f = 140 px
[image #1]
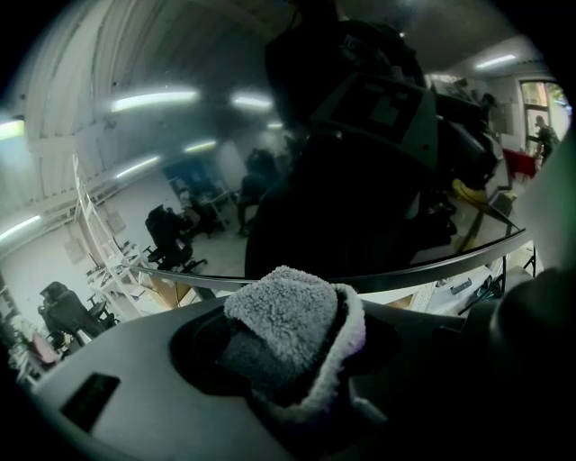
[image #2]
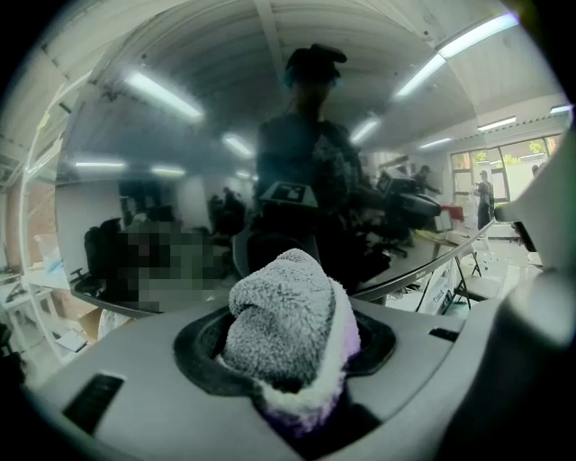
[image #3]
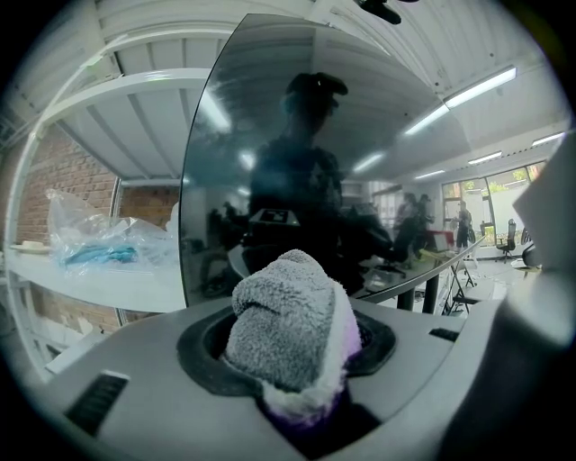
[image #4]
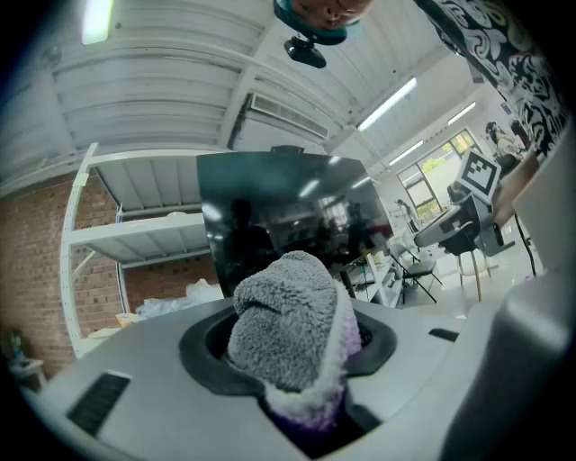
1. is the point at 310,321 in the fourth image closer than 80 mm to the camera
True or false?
True
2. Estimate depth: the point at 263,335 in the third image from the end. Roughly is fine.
61 mm
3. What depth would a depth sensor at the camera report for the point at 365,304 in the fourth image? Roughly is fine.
74 mm
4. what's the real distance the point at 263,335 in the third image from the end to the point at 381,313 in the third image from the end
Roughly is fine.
67 mm
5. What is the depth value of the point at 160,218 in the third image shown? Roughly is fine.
650 mm
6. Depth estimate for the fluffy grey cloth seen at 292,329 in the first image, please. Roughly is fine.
62 mm
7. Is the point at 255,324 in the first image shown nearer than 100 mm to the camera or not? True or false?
True
